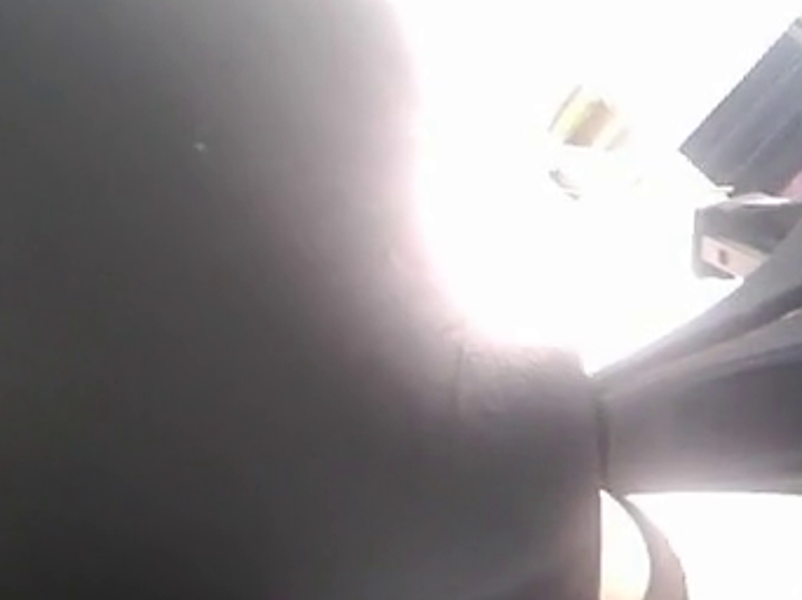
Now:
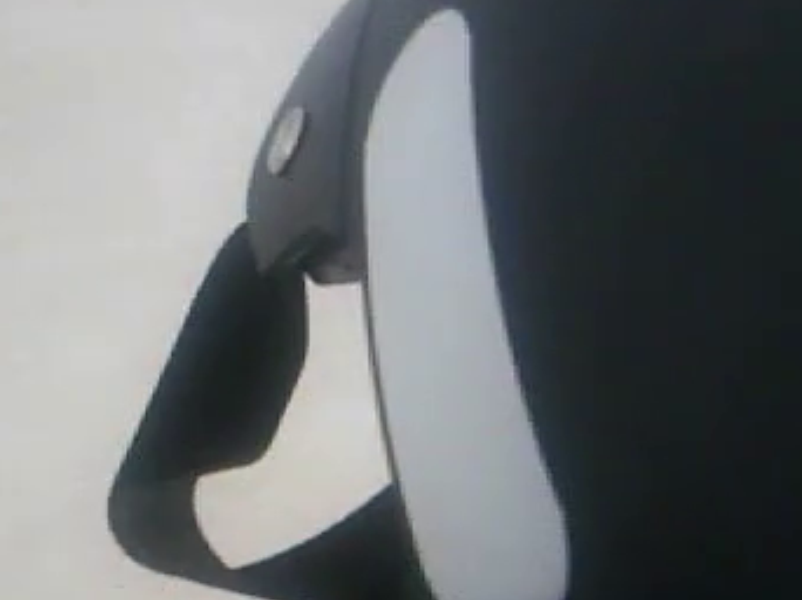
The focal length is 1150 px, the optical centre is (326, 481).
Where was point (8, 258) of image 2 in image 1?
out of view
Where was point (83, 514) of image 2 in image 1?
out of view
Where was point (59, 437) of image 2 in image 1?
out of view
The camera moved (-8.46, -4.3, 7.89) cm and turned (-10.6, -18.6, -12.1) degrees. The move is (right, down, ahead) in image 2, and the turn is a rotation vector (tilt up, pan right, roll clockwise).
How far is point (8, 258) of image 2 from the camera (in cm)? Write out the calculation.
Same point in image 1: out of view, so can't triangulate
Depth ≈ 45.4 cm
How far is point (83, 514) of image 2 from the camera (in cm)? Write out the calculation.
Same point in image 1: out of view, so can't triangulate
Depth ≈ 42.0 cm
